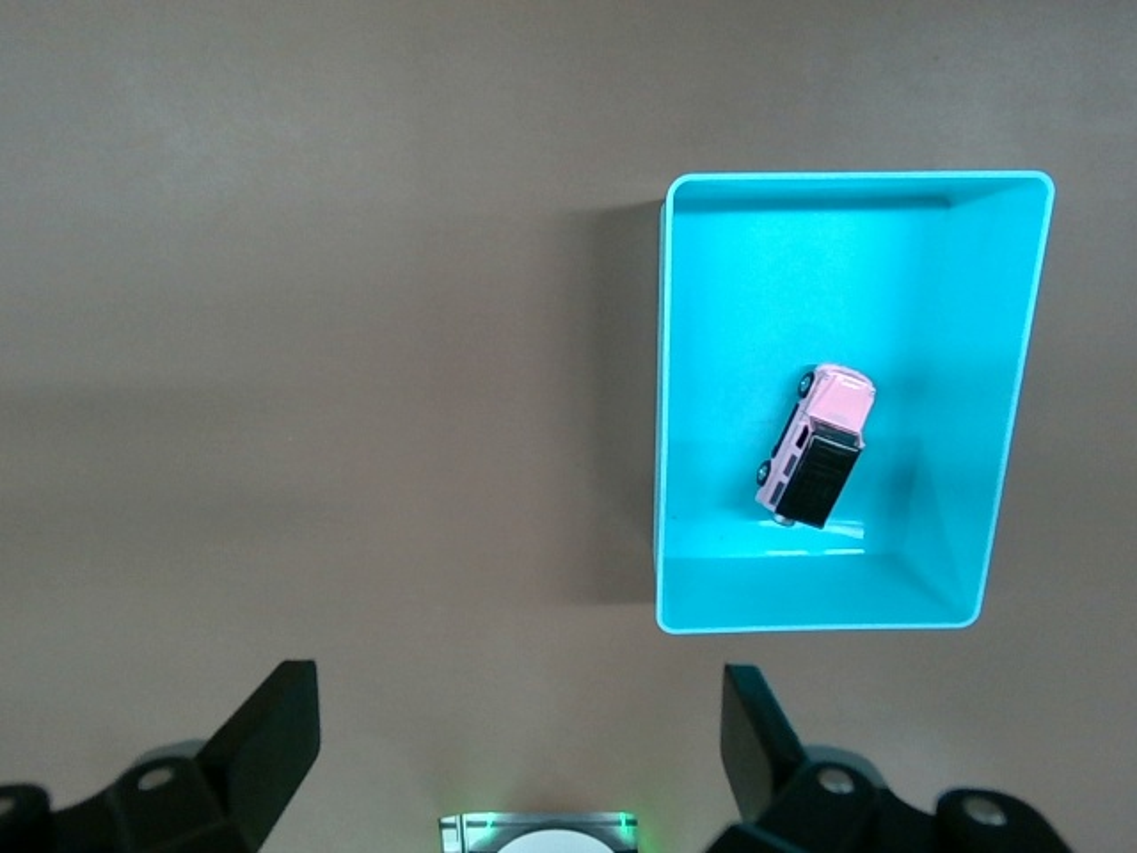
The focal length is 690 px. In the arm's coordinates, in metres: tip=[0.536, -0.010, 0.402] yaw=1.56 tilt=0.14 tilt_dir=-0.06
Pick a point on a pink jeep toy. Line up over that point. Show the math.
Pink jeep toy: at (803, 475)
Spot straight below the gripper: (556, 381)
Offset right in the picture ≈ 0.177 m
Offset up in the picture ≈ -0.058 m
Picture right, in the arm's axes = (cos(yaw), sin(yaw)) = (cos(1.56), sin(1.56)) = (0.011, 1.000)
Picture up, in the arm's axes = (-sin(yaw), cos(yaw)) = (-1.000, 0.011)
Move = offset right × picture right + offset up × picture up = 0.177 × (0.011, 1.000) + (-0.058) × (-1.000, 0.011) = (0.060, 0.176) m
Target = tip + move = (0.536, -0.010) + (0.060, 0.176) = (0.596, 0.166) m
Length of the move = √(0.060² + 0.176²) = 0.186 m
Already lined up (within 0.02 m)? 0.186 ≥ 0.02, so no
